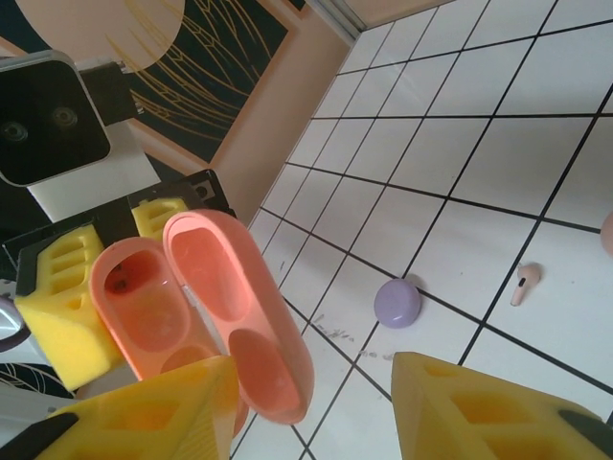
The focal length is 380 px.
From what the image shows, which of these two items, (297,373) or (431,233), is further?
(431,233)

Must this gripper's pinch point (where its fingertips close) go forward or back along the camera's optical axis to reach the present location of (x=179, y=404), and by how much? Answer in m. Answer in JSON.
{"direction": "back", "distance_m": 0.025}

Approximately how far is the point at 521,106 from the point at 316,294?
1.023 feet

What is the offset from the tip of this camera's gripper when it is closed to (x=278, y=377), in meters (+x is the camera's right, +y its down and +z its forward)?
(-0.009, 0.002, 0.002)

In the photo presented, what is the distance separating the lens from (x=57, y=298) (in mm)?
109

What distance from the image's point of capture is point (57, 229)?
0.488 feet

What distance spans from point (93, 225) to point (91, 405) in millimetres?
102

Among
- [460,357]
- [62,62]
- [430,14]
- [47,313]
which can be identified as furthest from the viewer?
[430,14]

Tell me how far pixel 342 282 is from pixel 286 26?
1.810 feet

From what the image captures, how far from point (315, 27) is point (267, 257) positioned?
0.49m

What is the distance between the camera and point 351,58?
72.8 cm

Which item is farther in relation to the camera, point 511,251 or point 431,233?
point 431,233

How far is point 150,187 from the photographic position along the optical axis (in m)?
0.17

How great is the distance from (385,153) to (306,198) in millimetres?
161

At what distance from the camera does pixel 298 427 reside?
0.41 m

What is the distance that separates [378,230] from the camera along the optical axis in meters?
0.46

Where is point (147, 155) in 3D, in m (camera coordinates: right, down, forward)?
(-0.289, -0.143, 0.688)

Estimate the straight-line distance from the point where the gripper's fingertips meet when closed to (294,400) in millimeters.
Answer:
10

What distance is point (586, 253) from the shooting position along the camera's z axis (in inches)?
10.87

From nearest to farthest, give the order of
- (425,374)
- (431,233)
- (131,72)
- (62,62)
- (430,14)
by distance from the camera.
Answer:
(425,374)
(62,62)
(431,233)
(430,14)
(131,72)

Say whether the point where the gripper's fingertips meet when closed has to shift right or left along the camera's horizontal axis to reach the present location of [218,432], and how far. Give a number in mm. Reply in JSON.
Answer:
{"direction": "left", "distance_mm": 20}

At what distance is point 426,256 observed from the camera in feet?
1.26

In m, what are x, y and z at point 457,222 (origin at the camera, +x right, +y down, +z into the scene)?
(0.150, -0.011, 0.375)

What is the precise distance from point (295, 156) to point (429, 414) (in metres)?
0.68

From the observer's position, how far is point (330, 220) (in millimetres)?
540

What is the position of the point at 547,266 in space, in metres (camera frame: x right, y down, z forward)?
(0.188, 0.026, 0.292)

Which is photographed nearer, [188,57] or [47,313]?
[47,313]
